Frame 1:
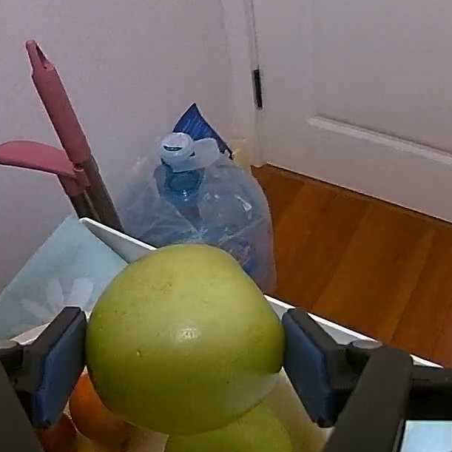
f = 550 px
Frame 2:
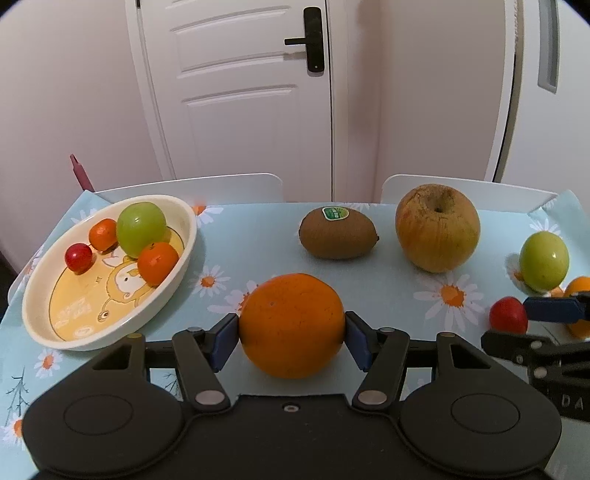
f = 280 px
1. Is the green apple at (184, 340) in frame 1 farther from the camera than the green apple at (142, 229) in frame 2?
no
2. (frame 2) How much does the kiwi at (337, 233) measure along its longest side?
0.065 m
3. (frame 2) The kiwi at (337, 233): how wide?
0.044 m
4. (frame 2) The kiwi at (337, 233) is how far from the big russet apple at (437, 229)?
0.076 m
